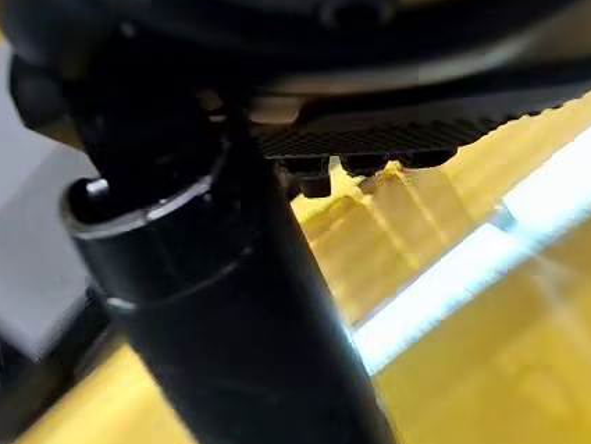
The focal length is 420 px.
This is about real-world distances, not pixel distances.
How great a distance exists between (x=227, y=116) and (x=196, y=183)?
11 millimetres

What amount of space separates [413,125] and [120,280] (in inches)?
2.01

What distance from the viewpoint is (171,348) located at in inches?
2.50

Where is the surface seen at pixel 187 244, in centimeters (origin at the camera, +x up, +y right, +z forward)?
(-0.3, -1.5, 5.8)

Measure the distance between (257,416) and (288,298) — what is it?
0.021 meters

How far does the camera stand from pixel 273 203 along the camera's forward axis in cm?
6.6

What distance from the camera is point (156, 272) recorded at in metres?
0.059

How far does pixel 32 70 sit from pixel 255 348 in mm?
49

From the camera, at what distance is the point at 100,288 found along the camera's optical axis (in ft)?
0.210

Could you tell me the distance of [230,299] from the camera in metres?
0.061

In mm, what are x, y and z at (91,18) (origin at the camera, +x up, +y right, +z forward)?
(23, -23, 53)

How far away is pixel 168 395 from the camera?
69 millimetres

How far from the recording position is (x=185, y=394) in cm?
6.6

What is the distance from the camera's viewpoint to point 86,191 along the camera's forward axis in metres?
0.064

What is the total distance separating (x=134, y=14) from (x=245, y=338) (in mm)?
44

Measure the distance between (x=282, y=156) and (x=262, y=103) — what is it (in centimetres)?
1.9

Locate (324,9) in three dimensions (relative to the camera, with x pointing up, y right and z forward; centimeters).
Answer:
(2.3, 0.3, 4.9)

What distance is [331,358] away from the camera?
0.069 meters
